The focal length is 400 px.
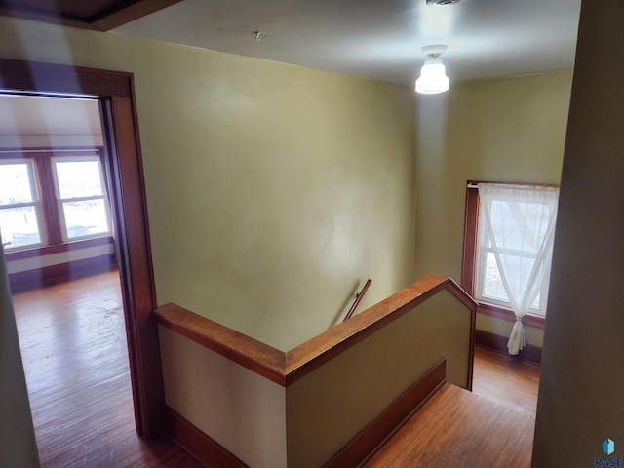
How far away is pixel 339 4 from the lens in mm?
1633

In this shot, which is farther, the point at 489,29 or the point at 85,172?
the point at 85,172

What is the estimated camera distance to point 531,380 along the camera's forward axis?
3941 millimetres

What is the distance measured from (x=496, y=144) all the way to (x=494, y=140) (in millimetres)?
45

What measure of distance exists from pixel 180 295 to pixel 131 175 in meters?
0.76

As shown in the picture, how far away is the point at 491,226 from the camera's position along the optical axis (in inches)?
165

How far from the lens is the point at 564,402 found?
100 cm

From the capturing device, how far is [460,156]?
14.1 ft

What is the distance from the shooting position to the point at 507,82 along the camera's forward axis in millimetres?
3857

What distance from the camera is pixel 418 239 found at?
4.75 m

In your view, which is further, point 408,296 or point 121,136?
point 408,296

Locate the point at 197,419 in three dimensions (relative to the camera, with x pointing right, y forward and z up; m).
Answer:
(-0.64, 2.26, -1.04)

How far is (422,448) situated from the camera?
94.4 inches

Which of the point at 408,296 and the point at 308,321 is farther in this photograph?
the point at 308,321

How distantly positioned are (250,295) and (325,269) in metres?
0.88

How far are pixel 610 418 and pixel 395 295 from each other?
5.75 feet

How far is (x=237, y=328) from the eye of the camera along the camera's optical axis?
2.79 metres

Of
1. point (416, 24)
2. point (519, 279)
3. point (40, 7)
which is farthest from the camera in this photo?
point (519, 279)

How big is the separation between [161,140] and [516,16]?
1865 millimetres

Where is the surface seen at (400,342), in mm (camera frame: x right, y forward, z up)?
(551, 2512, -678)

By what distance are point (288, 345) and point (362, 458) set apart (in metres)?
1.14

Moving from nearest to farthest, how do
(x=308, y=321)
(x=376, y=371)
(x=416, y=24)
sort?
(x=416, y=24) → (x=376, y=371) → (x=308, y=321)

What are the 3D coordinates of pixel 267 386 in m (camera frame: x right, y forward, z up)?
(-0.20, 1.78, -0.68)
